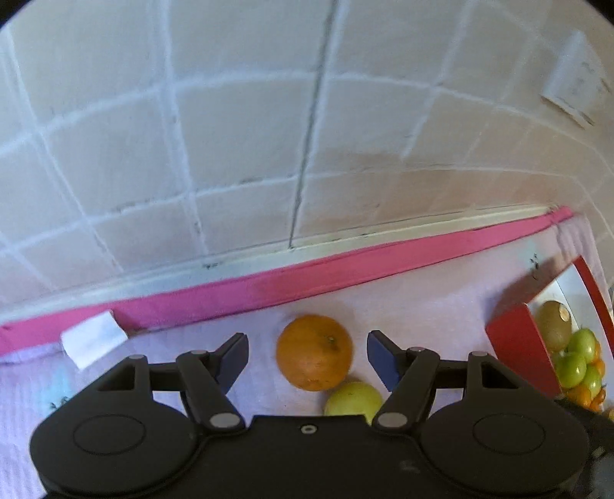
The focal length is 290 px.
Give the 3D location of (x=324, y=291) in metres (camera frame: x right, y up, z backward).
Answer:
(0.013, -0.021, -0.260)

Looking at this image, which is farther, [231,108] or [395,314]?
[395,314]

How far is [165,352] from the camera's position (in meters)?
0.210

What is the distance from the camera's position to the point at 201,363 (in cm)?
8.9

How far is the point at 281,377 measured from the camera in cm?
21.9

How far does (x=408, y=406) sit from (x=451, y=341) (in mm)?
229

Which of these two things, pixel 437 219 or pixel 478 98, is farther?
pixel 437 219

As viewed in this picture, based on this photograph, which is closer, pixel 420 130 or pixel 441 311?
pixel 420 130

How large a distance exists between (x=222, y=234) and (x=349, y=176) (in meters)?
0.103

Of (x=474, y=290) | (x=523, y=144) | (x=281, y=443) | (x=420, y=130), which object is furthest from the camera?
(x=474, y=290)

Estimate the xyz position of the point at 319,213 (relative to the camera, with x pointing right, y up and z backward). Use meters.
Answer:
(0.008, 0.044, -0.229)

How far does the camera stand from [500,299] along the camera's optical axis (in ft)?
0.951

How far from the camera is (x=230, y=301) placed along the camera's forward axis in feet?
0.776

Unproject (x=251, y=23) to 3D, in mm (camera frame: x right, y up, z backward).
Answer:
(-25, 104, -88)

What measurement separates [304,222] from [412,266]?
126mm

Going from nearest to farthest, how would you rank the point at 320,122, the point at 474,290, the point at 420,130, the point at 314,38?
1. the point at 314,38
2. the point at 320,122
3. the point at 420,130
4. the point at 474,290

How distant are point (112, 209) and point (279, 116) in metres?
0.117

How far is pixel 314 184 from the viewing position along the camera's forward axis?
0.197m

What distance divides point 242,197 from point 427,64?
0.480 ft

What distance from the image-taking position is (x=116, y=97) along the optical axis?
9.2 centimetres

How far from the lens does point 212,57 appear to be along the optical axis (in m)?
0.097

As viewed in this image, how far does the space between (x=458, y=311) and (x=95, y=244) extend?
335 mm

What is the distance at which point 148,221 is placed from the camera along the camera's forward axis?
0.169 meters
